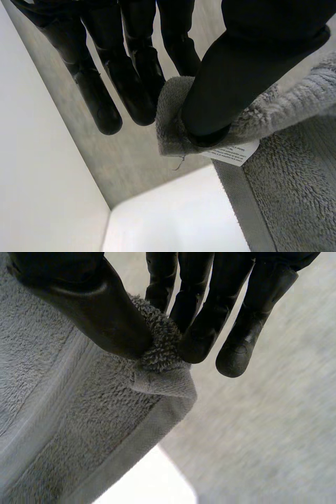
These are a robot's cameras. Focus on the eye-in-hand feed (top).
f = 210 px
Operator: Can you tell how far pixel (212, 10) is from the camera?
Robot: 68.6cm
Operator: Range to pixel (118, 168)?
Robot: 75.4cm
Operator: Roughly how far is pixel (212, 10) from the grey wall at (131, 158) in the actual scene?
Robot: 58.1cm
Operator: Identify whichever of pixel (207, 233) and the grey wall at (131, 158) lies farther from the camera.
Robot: The grey wall at (131, 158)
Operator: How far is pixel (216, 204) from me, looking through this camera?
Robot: 55.9cm
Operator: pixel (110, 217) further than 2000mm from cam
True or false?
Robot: False
